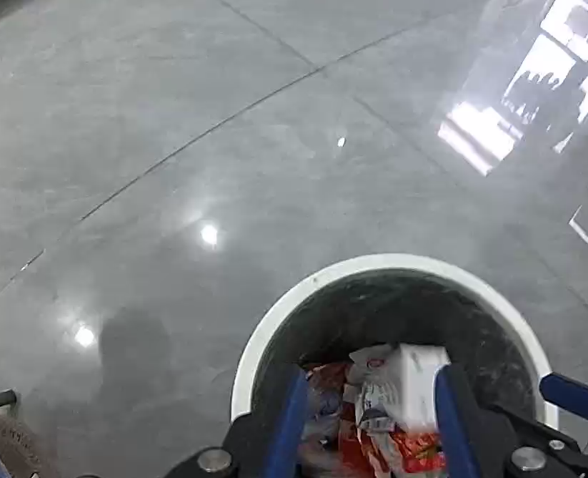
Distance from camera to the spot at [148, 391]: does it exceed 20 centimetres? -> yes
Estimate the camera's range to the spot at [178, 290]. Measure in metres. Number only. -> 0.583
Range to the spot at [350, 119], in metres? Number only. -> 0.756
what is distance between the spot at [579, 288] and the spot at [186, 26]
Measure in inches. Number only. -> 36.9
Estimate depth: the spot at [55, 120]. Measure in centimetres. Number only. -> 72.0
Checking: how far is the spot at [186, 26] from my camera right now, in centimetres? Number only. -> 86.3
